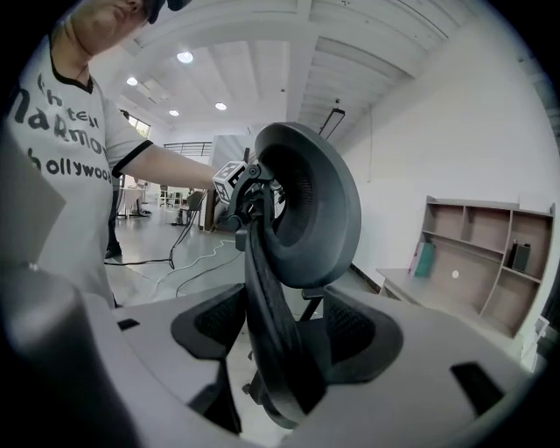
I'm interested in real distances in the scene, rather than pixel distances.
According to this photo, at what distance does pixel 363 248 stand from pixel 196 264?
81.01 inches

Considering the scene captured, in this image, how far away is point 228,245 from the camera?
2026mm

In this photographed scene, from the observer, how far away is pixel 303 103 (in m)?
1.745

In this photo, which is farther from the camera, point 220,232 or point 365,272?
point 220,232

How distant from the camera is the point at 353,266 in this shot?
171.7 cm

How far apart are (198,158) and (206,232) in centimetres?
559.5

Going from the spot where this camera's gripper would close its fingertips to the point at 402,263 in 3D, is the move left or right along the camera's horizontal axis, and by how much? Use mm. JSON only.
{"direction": "right", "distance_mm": 1095}

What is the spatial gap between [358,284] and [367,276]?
174mm

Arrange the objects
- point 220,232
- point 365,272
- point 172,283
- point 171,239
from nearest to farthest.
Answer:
point 172,283, point 365,272, point 171,239, point 220,232

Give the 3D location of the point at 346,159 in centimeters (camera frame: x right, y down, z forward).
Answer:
(122.6, -123.9, 230.2)

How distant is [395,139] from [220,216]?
330.9 centimetres

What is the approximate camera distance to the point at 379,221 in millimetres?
1343

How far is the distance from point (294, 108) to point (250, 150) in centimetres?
330.3

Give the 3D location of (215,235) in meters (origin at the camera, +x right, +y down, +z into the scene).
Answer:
(-1.294, 0.247, 2.359)

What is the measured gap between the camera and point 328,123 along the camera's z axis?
1743 millimetres

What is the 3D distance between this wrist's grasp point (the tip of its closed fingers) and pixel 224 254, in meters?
1.831

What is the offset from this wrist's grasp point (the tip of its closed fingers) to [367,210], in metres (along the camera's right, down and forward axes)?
(1.129, -0.219, 1.470)

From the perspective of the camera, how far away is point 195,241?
1919 millimetres

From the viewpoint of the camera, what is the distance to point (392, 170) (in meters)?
1.159

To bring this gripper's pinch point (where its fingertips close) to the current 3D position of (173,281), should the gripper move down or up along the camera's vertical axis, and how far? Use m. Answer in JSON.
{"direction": "down", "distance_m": 0.468}

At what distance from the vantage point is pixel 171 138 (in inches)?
204.66

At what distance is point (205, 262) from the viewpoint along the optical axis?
4.535 ft

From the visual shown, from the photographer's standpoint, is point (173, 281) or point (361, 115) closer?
point (173, 281)

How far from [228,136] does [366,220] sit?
330.9 centimetres

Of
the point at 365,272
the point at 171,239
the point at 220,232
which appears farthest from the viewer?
the point at 220,232

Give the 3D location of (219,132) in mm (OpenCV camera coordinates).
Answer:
(-3292, -4641, 5612)

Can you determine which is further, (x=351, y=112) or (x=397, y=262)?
(x=351, y=112)
